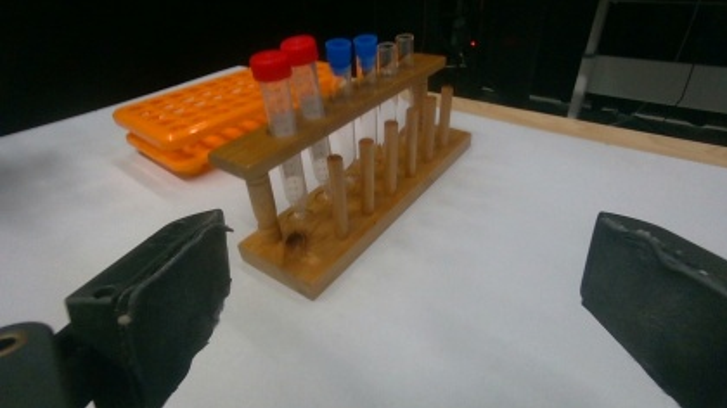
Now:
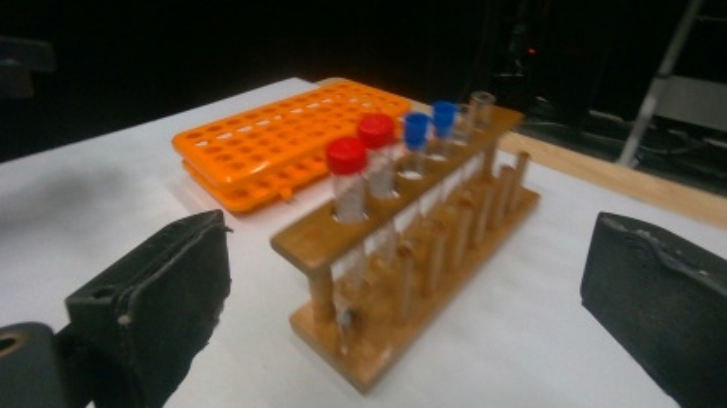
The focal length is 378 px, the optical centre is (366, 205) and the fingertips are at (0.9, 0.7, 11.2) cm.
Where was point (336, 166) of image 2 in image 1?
[260, 73]
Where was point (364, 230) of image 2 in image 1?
[298, 142]
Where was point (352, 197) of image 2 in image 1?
[282, 110]
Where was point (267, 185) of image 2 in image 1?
[211, 147]
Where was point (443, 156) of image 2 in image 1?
[370, 86]
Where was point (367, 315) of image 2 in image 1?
[312, 234]
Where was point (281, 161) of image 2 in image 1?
[221, 122]
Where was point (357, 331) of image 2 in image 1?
[302, 247]
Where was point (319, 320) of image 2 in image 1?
[266, 242]
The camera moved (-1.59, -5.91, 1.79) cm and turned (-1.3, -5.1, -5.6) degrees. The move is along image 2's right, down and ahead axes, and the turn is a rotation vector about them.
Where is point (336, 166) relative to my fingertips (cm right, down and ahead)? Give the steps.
Same point in image 1: (260, 73)
Lens distortion: small
With the camera's turn undone = (260, 73) rotated by (1.3, 5.1, 5.6) degrees = (308, 58)
Disparity in y = 58 − 166 = -108 px
Pixels from centre = 58 − 205 = -147 px
Depth = (focal length × move down − pixels from centre × move ahead) ÷ disparity = (378 × (-5.91) − (-147) × 1.79) ÷ (-108) = (-2233.98 − (-263.13)) ÷ (-108) = -1970.85 ÷ (-108) = 18.2 cm
Right of the camera = (x − centre x) × depth ÷ focal length = (336 − 366) × 18.2 ÷ 378 = -1.4 cm
Down from the camera = (y − centre y) × depth ÷ focal length = (166 − 205) × 18.2 ÷ 378 = -1.9 cm
From the fingertips = (right, down, depth) − fingertips = (-1.4, -1.9, 18.2) − (0.9, 0.7, 11.2) = (-2.3, -2.6, 7.0) cm
Between the fingers? no
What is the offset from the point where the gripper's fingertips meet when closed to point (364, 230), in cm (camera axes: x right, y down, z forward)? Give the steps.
Same point in image 1: (298, 142)
Lens distortion: small
With the camera's turn undone = (298, 142) rotated by (1.3, 5.1, 5.6) degrees = (339, 129)
Disparity in y = 129 − 230 = -101 px
Pixels from centre = 129 − 205 = -76 px
Depth = (focal length × move down − pixels from centre × move ahead) ÷ disparity = (378 × (-5.91) − (-76) × 1.79) ÷ (-101) = (-2233.98 − (-136.04)) ÷ (-101) = -2097.94 ÷ (-101) = 20.8 cm
Right of the camera = (x − centre x) × depth ÷ focal length = (364 − 366) × 20.8 ÷ 378 = -0.1 cm
Down from the camera = (y − centre y) × depth ÷ focal length = (230 − 205) × 20.8 ÷ 378 = 1.4 cm
From the fingertips = (right, down, depth) − fingertips = (-0.1, 1.4, 20.8) − (0.9, 0.7, 11.2) = (-1.0, 0.7, 9.6) cm
Between the fingers? no
